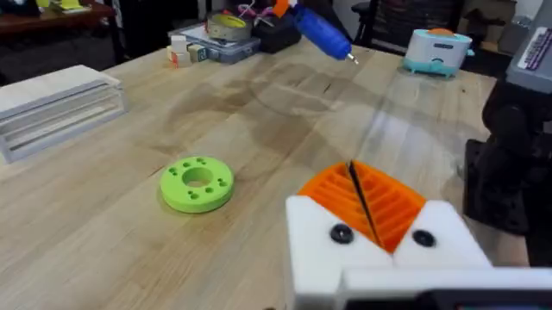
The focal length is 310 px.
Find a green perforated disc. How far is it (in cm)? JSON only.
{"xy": [198, 177], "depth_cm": 40.5}
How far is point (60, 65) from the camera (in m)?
2.650
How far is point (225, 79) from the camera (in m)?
0.666
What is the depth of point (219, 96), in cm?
60.0
